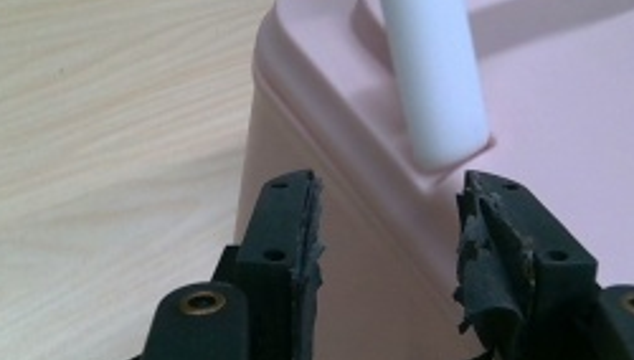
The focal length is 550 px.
1. Estimate the true distance between the point at x=64, y=100 and the point at x=439, y=280. I need it in millimeters. Number only.
264
2. Guess how far the point at x=224, y=51 is from the lens. I need it in millimeters. Number only.
363
3. Based on this photo, what's the distance between the point at x=589, y=272 and the point at x=556, y=351? I need it in millimeters. Number only.
12
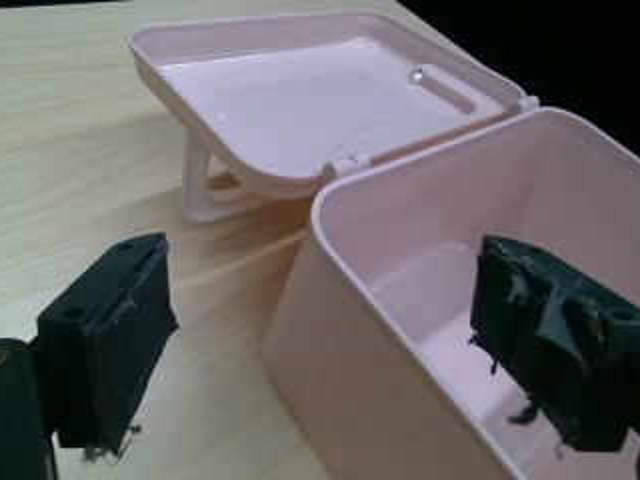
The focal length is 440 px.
4. Estimate the true distance between the point at x=417, y=405 and the point at x=237, y=207. I need it in millimeters. Number only.
183
5. Guess how far the point at x=287, y=421 is from the lens. I need it in millimeters. Number only.
236
6. Based on this photo, what's the distance between the point at x=141, y=201 and the point at x=263, y=259? I need it in millimeters. Number only.
96
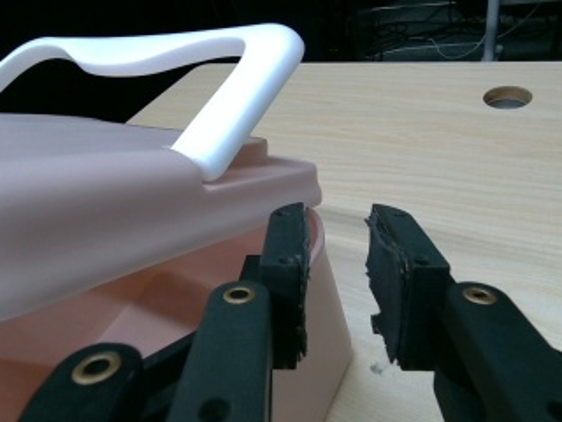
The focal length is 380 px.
7. Estimate the true distance between the point at x=253, y=317 and the point at x=545, y=356. I need it in millimeters. Number only.
44
8. Guess how far the point at x=180, y=264 is from the lens. I need it in millimeters. Number only.
361
9. Based on this photo, what's the distance between the point at x=146, y=296 and the point at x=455, y=76? I need it in millimeters. Number only.
439
